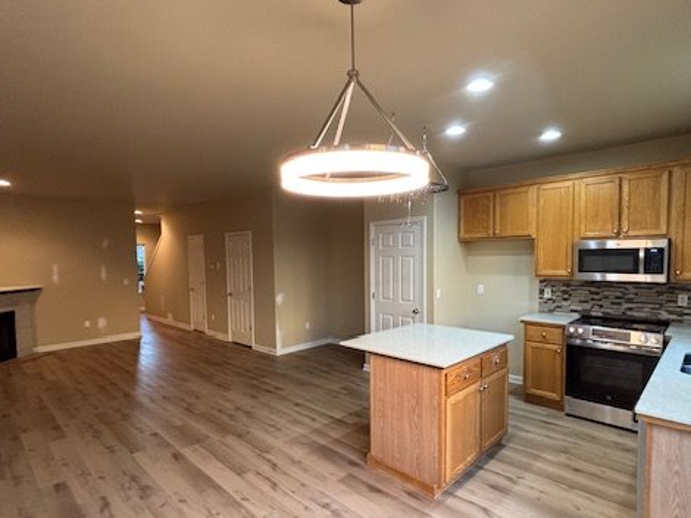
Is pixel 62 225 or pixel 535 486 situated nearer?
pixel 535 486

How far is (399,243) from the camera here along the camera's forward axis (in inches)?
201

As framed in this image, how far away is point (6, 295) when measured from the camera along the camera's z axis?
238 inches

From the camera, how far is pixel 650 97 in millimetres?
2770

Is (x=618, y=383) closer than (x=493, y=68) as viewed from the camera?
No

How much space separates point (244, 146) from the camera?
383cm

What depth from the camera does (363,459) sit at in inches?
118

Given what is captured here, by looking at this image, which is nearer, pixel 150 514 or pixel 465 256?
pixel 150 514

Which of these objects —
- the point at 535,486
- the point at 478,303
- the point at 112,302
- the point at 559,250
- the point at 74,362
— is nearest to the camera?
the point at 535,486

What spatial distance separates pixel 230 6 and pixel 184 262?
7604 mm

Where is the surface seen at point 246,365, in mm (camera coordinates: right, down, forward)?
(-1428, 1549, 5684)

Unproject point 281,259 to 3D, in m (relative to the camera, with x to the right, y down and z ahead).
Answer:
(-1.02, 0.03, 6.38)

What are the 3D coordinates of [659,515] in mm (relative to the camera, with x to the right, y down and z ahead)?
(1361, 1115, 1658)

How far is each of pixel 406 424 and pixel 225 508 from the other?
126cm

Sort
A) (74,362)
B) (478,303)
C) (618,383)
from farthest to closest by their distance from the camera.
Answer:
(74,362) > (478,303) > (618,383)

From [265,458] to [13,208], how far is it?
6.14 metres

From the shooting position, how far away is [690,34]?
1964mm

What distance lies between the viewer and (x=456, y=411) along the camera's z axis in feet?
8.39

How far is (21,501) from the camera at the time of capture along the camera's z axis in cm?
255

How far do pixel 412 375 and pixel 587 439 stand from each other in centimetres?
186

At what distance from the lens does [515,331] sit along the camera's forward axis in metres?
4.65

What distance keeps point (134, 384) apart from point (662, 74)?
5.77 meters

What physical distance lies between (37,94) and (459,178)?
411cm
